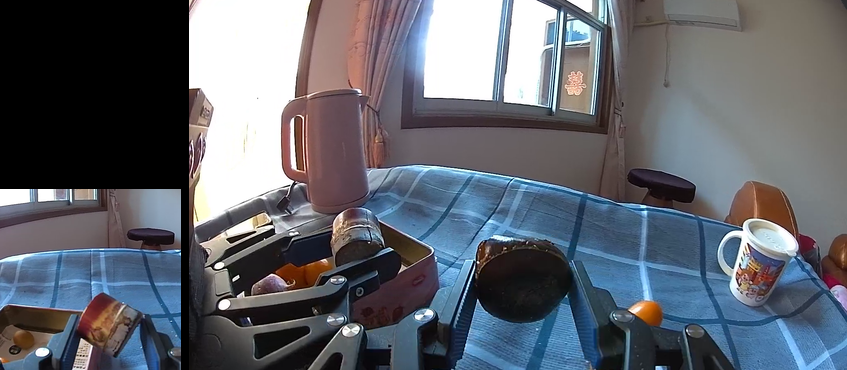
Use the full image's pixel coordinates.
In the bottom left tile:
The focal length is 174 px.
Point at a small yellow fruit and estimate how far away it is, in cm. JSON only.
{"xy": [23, 338], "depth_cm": 20.1}
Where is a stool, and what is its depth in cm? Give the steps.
Pixel: (150, 237)
Opposite edges: (127, 236), (174, 241)
Span in pixels = sqrt((174 - 127)^2 + (241 - 236)^2) = 47 px
True span ≈ 58.4 cm
Distance from the camera = focal length * true span / span in pixels = 174 * 58.4 / 47 = 216.2 cm
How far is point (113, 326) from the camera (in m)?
0.093
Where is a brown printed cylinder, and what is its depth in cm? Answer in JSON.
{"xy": [104, 325], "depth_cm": 9.4}
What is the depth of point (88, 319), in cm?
9.7
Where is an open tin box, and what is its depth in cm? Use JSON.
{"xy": [10, 309], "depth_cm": 22.8}
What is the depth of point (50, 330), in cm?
24.0
